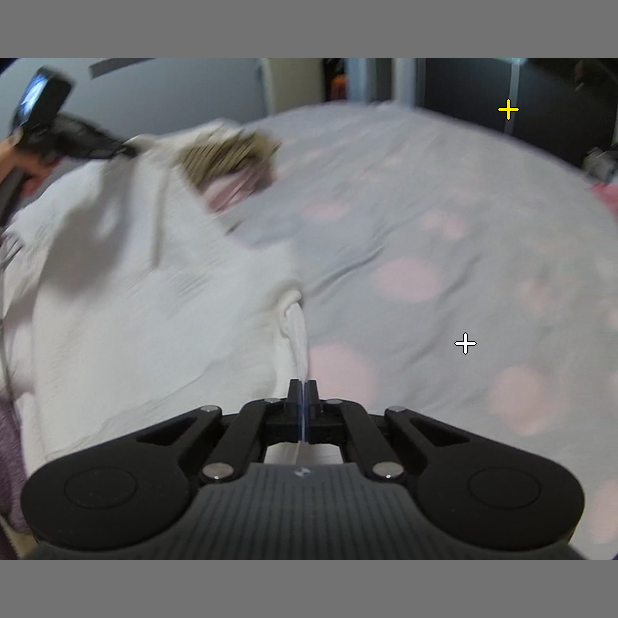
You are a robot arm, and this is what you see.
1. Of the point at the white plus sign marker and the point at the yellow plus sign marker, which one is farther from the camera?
the point at the yellow plus sign marker
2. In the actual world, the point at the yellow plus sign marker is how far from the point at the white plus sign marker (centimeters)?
219 cm
